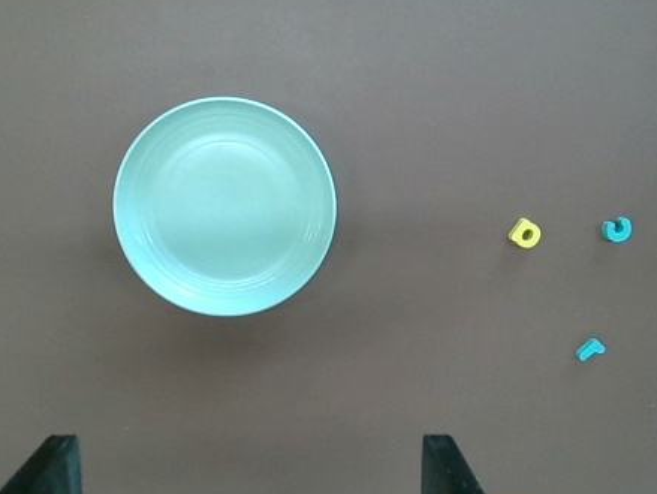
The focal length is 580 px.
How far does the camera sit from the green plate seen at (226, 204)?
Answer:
Approximately 0.528 m.
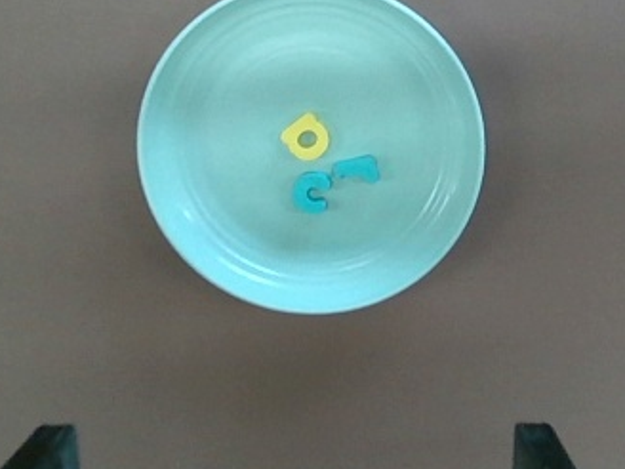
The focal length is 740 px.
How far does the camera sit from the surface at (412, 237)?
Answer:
Approximately 0.444 m.
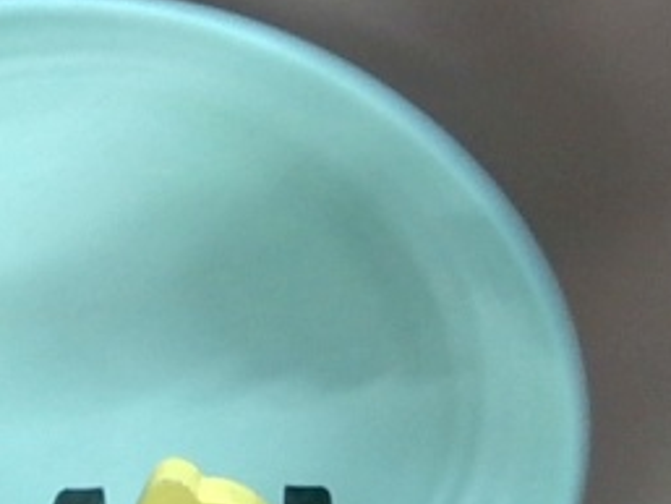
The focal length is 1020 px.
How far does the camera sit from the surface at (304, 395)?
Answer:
Approximately 0.225 m.
